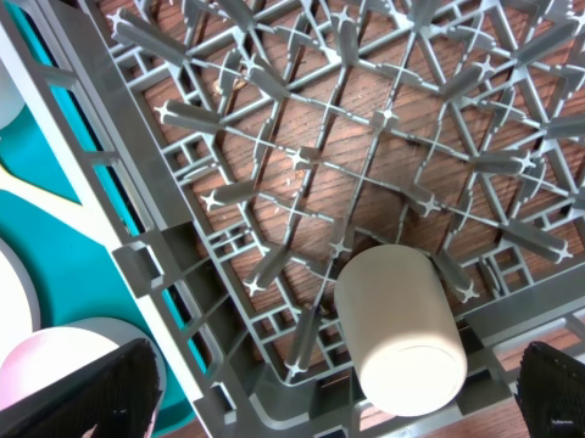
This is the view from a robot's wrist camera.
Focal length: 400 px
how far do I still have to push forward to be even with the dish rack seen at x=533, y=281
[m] 0.173m
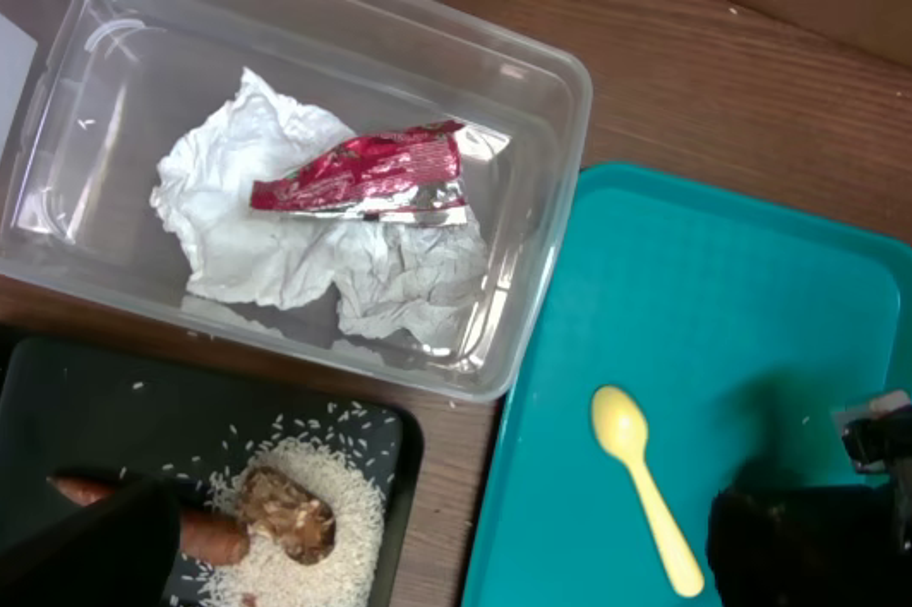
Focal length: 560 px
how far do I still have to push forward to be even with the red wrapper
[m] 0.255m
